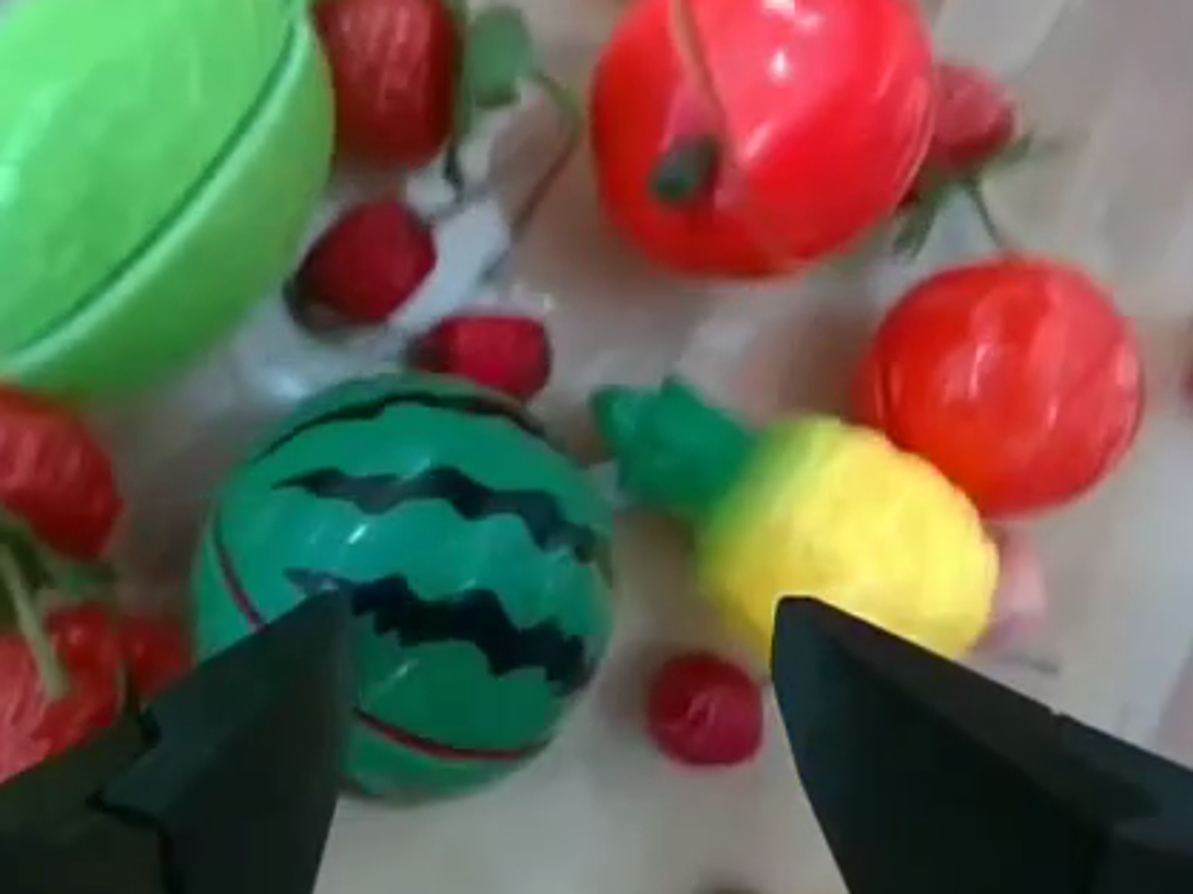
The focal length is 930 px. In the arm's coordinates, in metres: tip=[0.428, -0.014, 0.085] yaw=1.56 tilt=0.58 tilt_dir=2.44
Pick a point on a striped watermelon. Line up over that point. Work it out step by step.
Striped watermelon: at (408, 502)
Going straight down, the gripper lands at: (509, 624)
Error right in the image ~ -0.014 m
Error up in the image ~ 0.017 m
Image right, in the arm's axes = (cos(yaw), sin(yaw)) = (cos(1.56), sin(1.56)) = (0.011, 1.000)
Image up, in the arm's axes = (-sin(yaw), cos(yaw)) = (-1.000, 0.011)
Move = error right * image right + error up * image up = -0.014 * (0.011, 1.000) + 0.017 * (-1.000, 0.011) = (-0.017, -0.014) m
Target = tip + move = (0.428, -0.014) + (-0.017, -0.014) = (0.411, -0.028) m
Distance to move = sqrt((-0.017)**2 + (-0.014)**2) = 0.022 m
Lined up before moving (within 0.02 m)? 0.022 >= 0.02, so no
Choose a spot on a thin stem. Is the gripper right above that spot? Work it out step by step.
Thin stem: at (29, 622)
Going straight down, the gripper lands at: (509, 624)
Error right in the image ~ -0.061 m
Error up in the image ~ 0.000 m
Image right, in the arm's axes = (cos(yaw), sin(yaw)) = (cos(1.56), sin(1.56)) = (0.011, 1.000)
Image up, in the arm's axes = (-sin(yaw), cos(yaw)) = (-1.000, 0.011)
Move = error right * image right + error up * image up = -0.061 * (0.011, 1.000) + 0.000 * (-1.000, 0.011) = (-0.001, -0.061) m
Target = tip + move = (0.428, -0.014) + (-0.001, -0.061) = (0.427, -0.075) m
Distance to move = sqrt((-0.001)**2 + (-0.061)**2) = 0.061 m
Lined up (within 0.02 m)? 0.061 >= 0.02, so no
